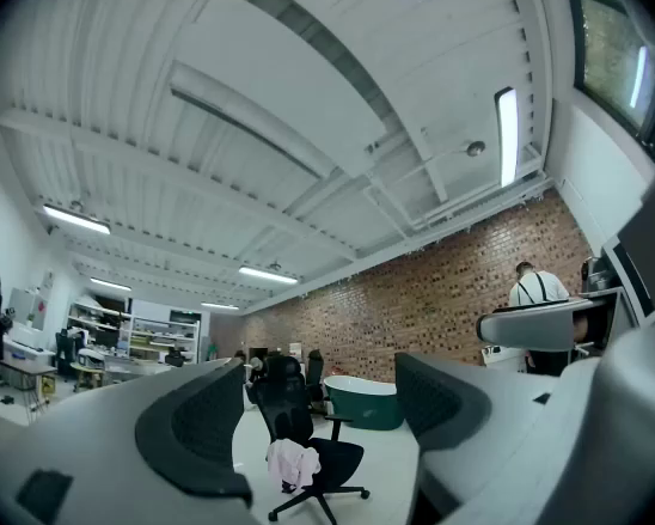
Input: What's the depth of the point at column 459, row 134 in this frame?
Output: about 4.7 feet
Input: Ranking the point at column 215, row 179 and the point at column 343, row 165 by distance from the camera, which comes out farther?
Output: the point at column 215, row 179
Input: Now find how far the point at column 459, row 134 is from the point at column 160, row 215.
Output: about 12.8 feet
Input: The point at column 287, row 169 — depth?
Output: about 5.9 feet
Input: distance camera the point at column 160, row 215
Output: about 6.6 feet
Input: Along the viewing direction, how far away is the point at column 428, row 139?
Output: about 5.0 feet
